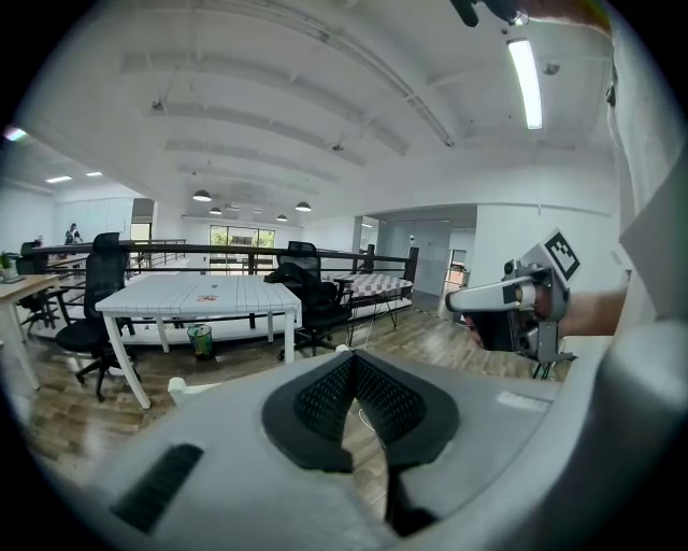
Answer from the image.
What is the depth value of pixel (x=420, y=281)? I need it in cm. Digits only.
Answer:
486.0
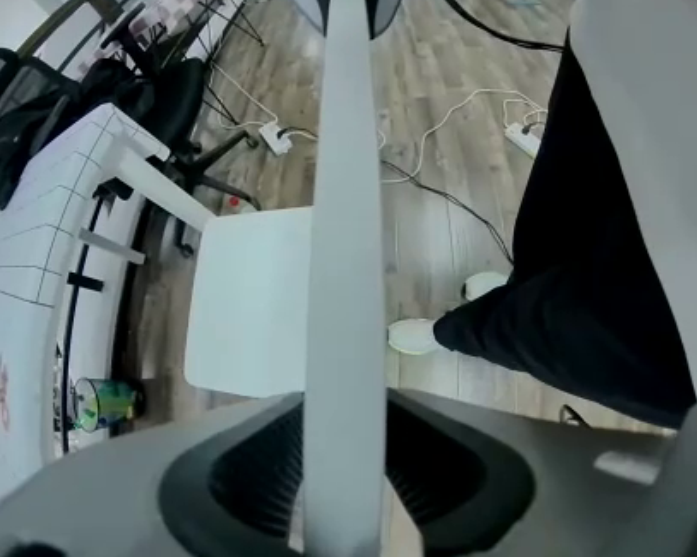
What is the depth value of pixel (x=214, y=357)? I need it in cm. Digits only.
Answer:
47.6
